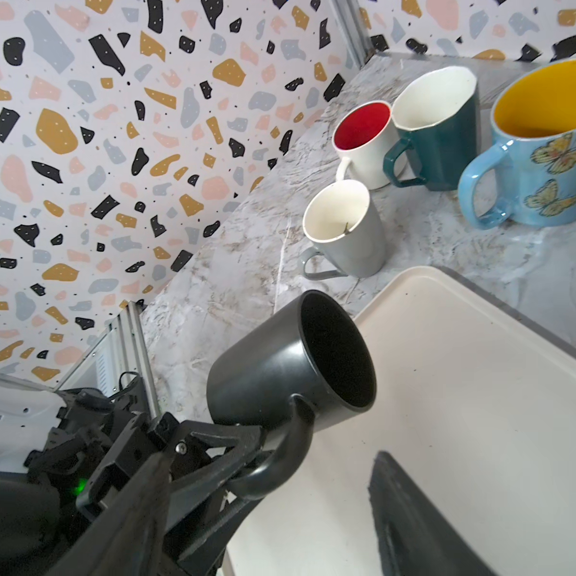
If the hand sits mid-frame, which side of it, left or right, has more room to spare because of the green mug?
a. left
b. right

a. left

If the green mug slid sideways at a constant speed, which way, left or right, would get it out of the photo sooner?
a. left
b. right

b. right

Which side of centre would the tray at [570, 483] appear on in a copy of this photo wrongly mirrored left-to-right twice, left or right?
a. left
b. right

b. right

